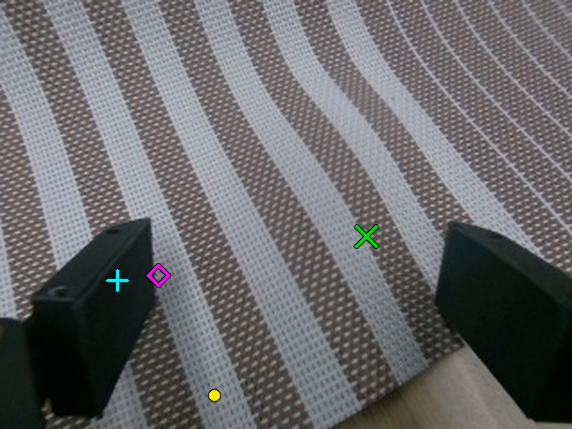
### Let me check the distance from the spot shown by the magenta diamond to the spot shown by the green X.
5.3 centimeters

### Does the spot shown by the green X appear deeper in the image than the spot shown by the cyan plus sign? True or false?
True

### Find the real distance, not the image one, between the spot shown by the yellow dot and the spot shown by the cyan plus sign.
3.4 centimeters

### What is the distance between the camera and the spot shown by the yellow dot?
8.3 centimeters

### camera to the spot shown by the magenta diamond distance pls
9.3 centimeters

